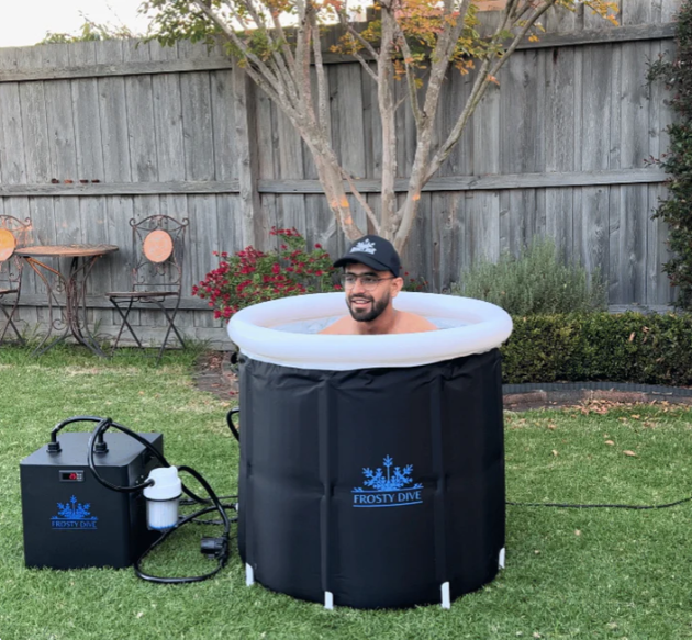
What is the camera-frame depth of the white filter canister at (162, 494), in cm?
369.3
